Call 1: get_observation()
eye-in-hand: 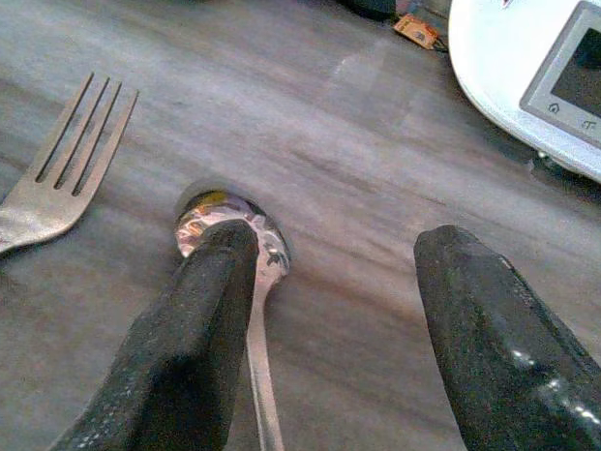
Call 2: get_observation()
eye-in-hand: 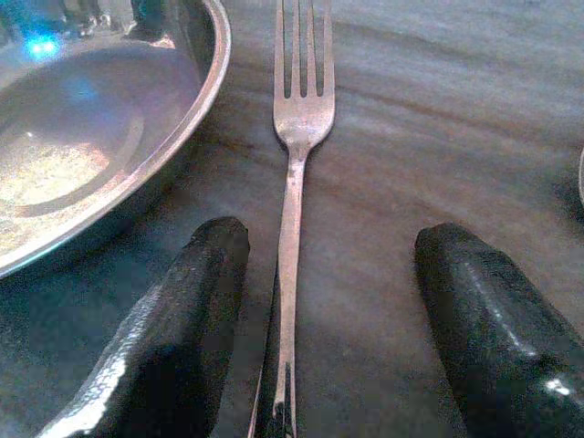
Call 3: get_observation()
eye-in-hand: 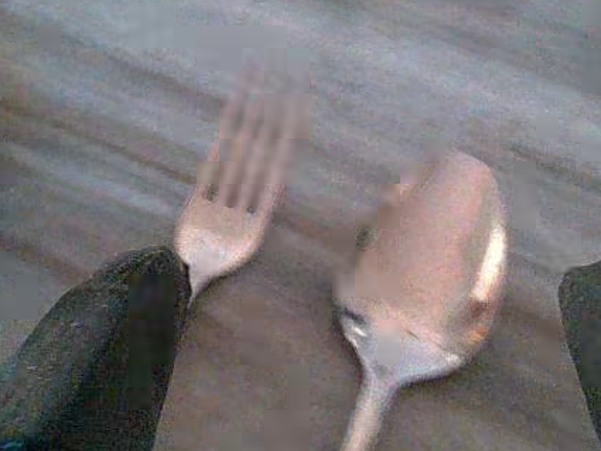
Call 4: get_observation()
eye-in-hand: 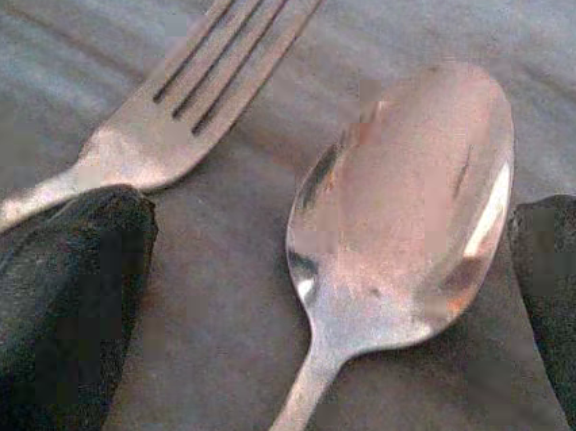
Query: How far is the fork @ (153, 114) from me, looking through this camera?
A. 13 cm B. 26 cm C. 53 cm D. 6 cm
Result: A. 13 cm
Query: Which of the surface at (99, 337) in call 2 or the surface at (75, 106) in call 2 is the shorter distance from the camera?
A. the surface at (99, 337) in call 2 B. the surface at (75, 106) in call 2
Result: A. the surface at (99, 337) in call 2
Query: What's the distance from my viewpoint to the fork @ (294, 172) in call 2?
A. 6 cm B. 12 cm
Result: B. 12 cm
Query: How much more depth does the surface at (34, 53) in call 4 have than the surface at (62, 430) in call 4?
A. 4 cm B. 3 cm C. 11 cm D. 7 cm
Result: D. 7 cm
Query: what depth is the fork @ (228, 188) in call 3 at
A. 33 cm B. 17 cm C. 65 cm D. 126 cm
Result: B. 17 cm
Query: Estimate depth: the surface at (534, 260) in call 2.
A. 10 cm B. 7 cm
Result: A. 10 cm
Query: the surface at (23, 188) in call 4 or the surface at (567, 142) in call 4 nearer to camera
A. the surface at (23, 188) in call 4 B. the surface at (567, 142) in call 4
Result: A. the surface at (23, 188) in call 4
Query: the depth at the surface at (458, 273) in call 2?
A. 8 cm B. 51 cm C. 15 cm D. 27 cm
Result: A. 8 cm
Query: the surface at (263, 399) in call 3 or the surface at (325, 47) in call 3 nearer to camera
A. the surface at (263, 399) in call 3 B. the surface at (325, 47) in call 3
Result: A. the surface at (263, 399) in call 3
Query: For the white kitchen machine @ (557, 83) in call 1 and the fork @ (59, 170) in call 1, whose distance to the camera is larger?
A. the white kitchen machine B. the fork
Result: A. the white kitchen machine
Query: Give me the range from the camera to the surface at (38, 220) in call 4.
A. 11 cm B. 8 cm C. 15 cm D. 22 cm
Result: A. 11 cm
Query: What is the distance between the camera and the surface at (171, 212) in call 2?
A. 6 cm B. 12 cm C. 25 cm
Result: B. 12 cm
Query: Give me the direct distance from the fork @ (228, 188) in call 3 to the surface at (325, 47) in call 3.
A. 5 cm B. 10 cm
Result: B. 10 cm
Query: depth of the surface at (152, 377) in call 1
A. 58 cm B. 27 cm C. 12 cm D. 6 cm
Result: D. 6 cm
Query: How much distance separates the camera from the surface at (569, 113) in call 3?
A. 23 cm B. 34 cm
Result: A. 23 cm
